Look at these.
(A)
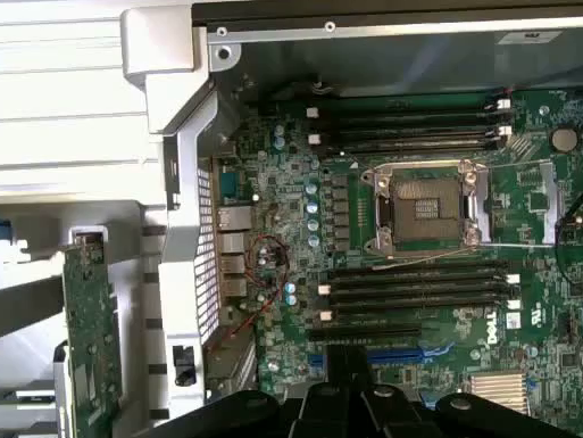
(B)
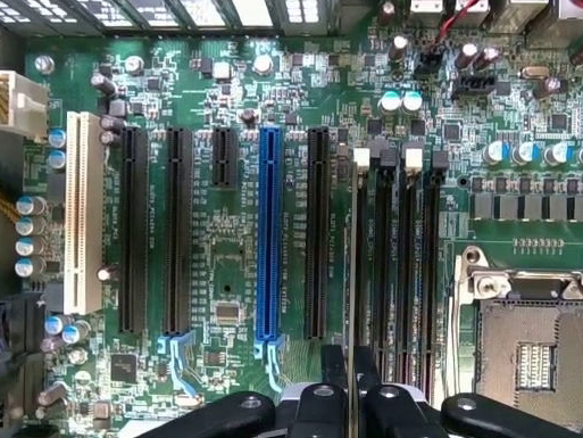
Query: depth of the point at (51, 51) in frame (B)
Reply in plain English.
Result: Estimated at 8.3 in.
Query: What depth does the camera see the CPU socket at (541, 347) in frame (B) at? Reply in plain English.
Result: That's 7.4 in.
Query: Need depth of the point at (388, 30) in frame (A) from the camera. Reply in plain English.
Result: Depth: 8.1 in.
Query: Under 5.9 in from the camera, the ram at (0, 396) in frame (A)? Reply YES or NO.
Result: NO.
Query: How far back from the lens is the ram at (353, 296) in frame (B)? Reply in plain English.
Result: Depth: 7.5 in.
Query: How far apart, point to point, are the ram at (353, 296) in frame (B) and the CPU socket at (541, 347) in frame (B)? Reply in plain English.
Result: approx 3.4 in
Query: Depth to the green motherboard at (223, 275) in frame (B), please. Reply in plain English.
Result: About 8.0 in from the camera.
